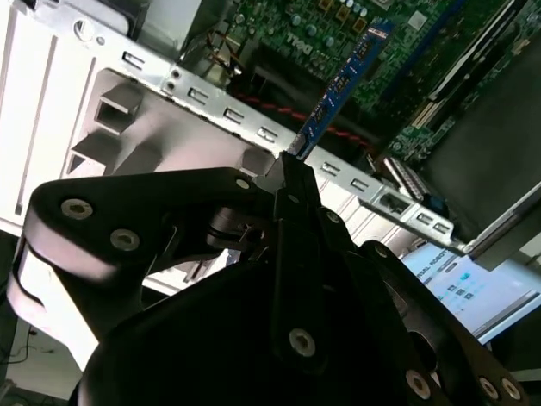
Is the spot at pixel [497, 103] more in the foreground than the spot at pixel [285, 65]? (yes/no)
No.

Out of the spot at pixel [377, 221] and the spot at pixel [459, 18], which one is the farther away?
The spot at pixel [377, 221].

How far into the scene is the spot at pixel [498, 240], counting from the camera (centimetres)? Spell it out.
Twenty-four centimetres.

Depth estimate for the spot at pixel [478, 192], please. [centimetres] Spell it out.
Twenty-nine centimetres.

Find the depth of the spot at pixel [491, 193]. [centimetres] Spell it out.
Twenty-seven centimetres.

